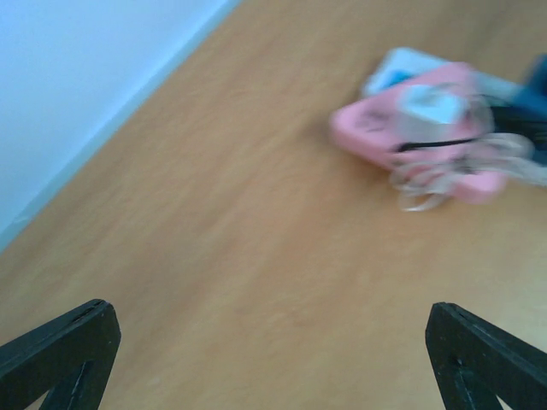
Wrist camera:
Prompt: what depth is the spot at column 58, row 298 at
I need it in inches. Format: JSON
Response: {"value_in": 13.8}

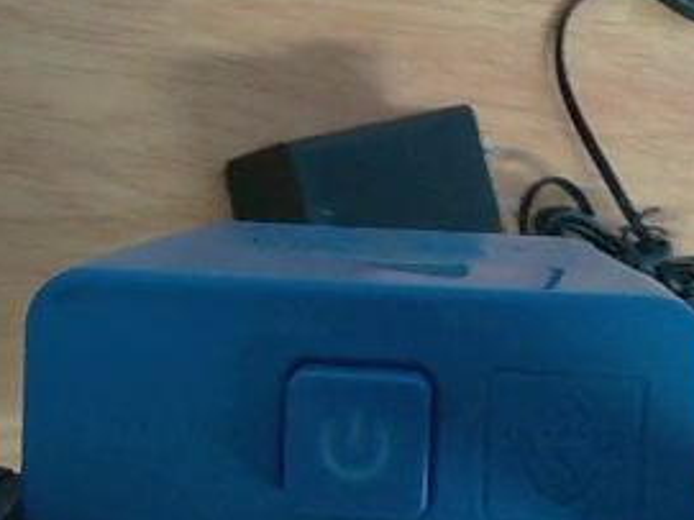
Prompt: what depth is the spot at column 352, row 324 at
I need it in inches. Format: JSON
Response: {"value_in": 3.3}

